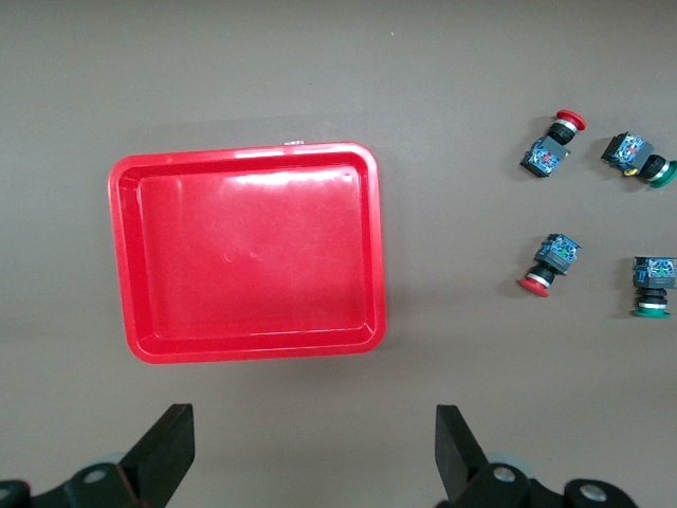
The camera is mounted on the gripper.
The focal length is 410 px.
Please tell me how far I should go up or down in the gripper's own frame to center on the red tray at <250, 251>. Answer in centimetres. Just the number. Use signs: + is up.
3.9
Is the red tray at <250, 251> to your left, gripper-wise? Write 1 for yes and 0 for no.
1
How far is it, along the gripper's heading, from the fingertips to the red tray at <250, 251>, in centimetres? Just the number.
37.2
